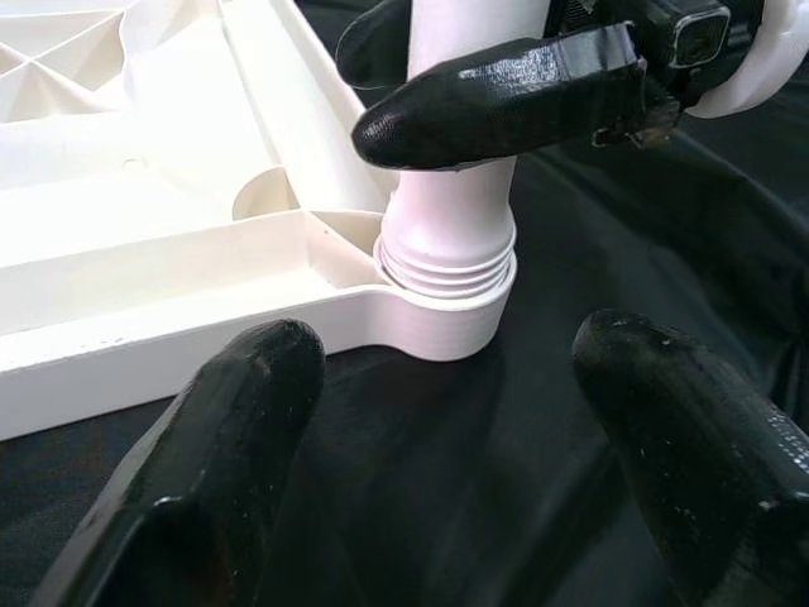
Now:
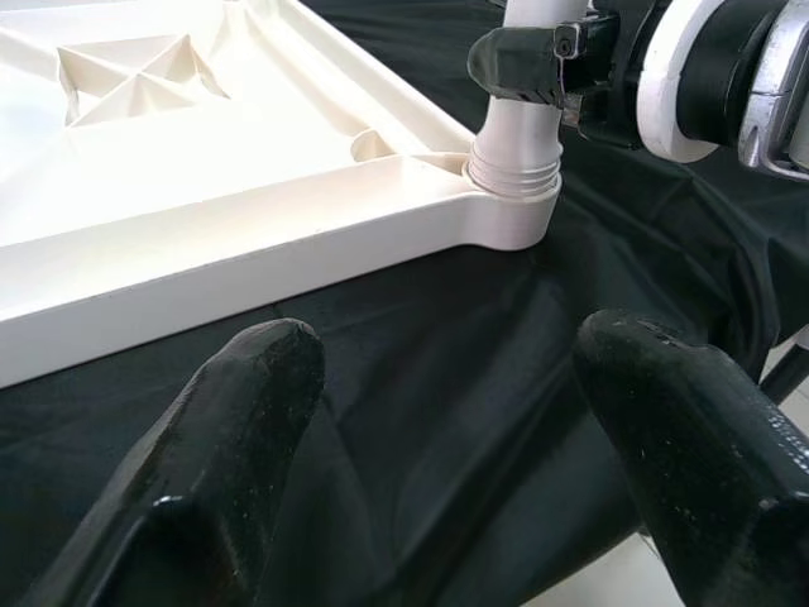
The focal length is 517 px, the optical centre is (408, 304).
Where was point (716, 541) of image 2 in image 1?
on the gripper
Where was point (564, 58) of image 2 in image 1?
moved
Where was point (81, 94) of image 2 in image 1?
out of view
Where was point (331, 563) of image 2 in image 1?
out of view
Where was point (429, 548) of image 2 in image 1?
out of view
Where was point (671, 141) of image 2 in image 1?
moved
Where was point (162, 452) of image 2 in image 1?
on the gripper
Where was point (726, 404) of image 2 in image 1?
on the gripper
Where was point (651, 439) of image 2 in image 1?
on the gripper
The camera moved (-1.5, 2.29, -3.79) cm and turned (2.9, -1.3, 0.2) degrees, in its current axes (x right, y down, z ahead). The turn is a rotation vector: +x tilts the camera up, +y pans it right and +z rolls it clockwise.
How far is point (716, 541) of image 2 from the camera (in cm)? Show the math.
Match in image 1: it moves with the camera, so can't triangulate
Estimated depth ~ 6.3 cm
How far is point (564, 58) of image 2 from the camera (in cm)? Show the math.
Match in image 1: it moved, so can't triangulate
Estimated depth ~ 16.6 cm
